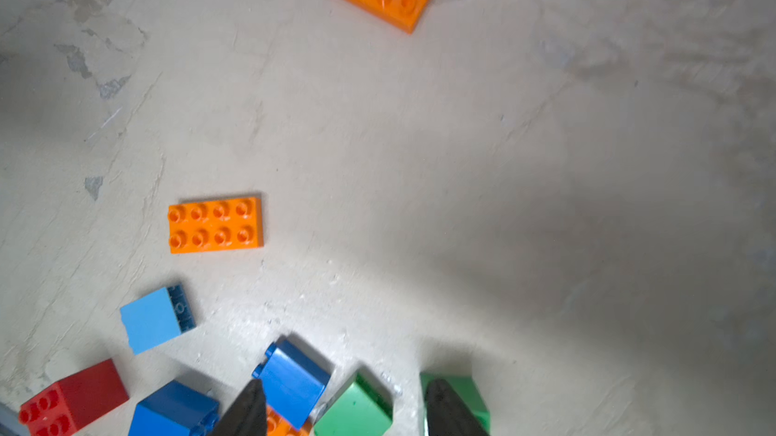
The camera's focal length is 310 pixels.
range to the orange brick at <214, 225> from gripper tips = 6.1 inches
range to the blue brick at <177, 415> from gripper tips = 6.1 inches
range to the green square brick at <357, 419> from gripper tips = 4.2 inches
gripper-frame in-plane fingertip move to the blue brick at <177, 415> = 4.2 inches to the left, 3.8 inches down
